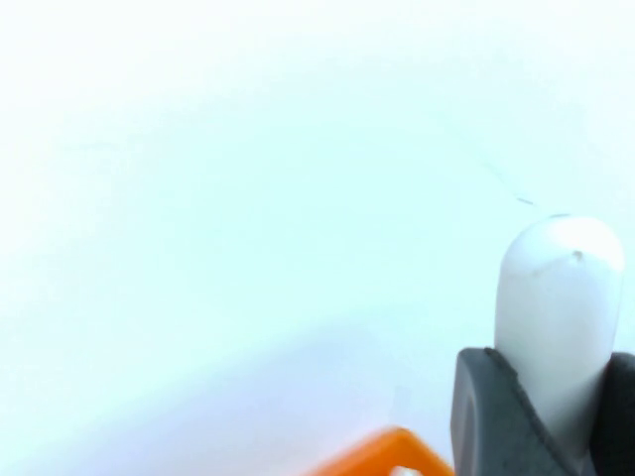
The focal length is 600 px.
If I'm looking through this camera, how far away is the point at (525, 369)? A rough figure will do. Answer in a sentence.
Answer:
I'd estimate 106 mm.
I want to know how far the point at (634, 188) is from the point at (597, 427). A rough figure will do. Tell me briefly.
Answer:
Close to 403 mm.
Find the depth of the point at (468, 451). A rough figure will do. Tell me briefly.
Answer:
Maybe 99 mm.
Which is closer: the point at (634, 188), the point at (584, 409)? Tell me briefly.
Answer:
Should be the point at (584, 409).
What is the depth value of the point at (467, 419)? A rough figure will do. Tell me briefly.
Answer:
Close to 100 mm.
Distance from the point at (514, 397) to the point at (468, 451)? A rough figure will do. Answer in a sentence.
Answer:
My estimate is 14 mm.
depth of the point at (514, 397)
A rough figure will do. Tell me briefly.
Answer:
Looks like 92 mm.
What distance is the point at (597, 427) from the camera at? A rough figure will do. Answer in a sentence.
Answer:
The point at (597, 427) sits about 111 mm away.
